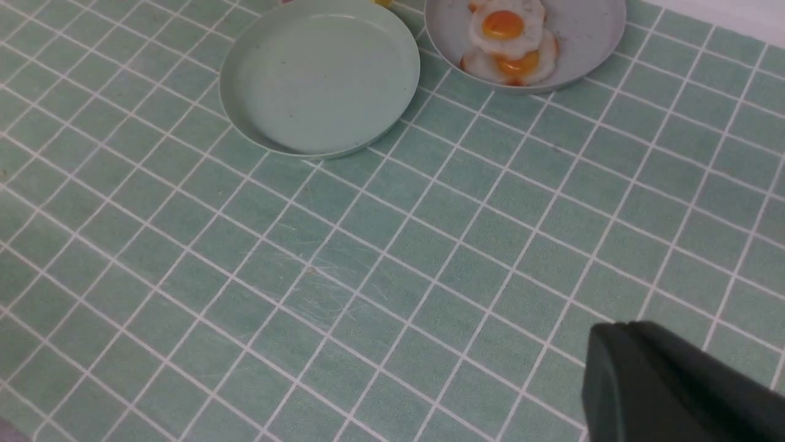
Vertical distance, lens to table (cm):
41.9
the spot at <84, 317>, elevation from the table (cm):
0.0
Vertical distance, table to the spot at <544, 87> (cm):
1.9
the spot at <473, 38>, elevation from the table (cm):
2.0
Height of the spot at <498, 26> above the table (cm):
2.7
